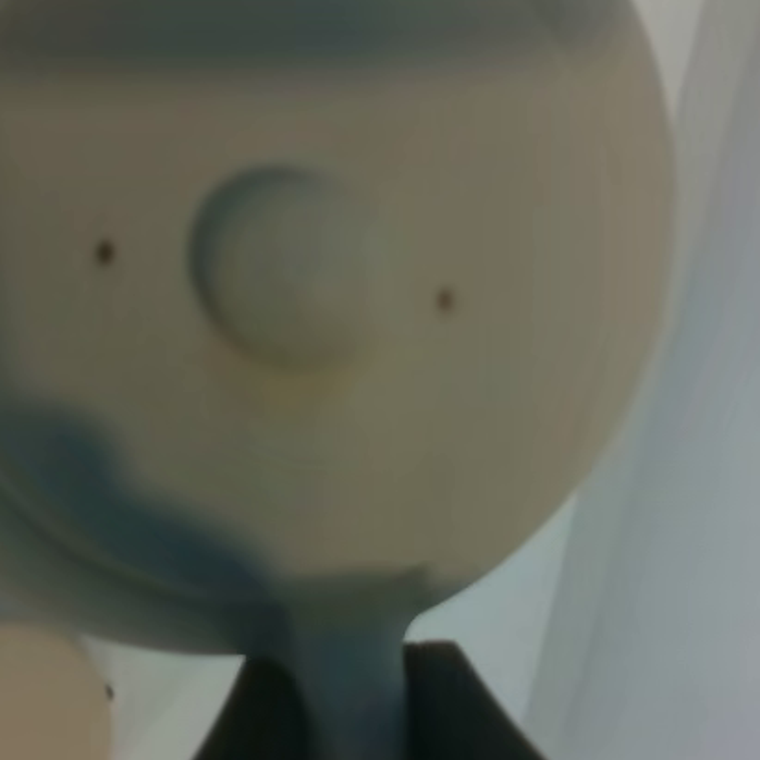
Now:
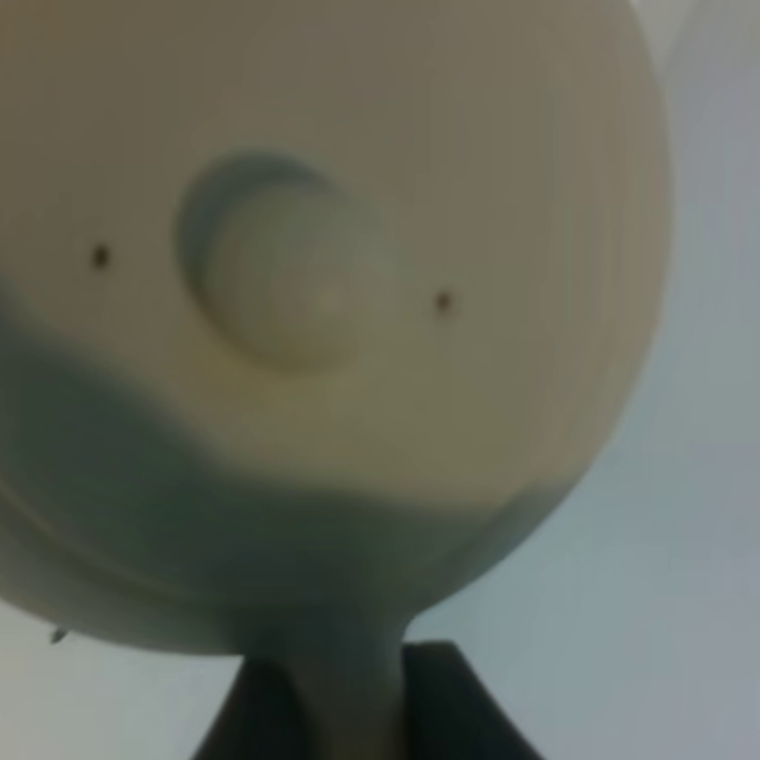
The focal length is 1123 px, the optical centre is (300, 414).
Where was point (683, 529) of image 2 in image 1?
out of view
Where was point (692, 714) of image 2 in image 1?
out of view
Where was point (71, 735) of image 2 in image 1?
hidden
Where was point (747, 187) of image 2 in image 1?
out of view
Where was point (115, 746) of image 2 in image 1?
hidden
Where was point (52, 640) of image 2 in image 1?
hidden
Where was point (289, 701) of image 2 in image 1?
on the gripper
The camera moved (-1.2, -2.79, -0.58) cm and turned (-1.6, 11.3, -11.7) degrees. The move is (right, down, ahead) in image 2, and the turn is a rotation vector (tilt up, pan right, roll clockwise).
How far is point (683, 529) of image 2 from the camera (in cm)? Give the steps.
Match in image 1: out of view, so can't triangulate
Depth by eye ~ 40.9 cm
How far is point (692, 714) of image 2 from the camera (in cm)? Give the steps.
Match in image 1: out of view, so can't triangulate
Depth by eye ~ 42.8 cm
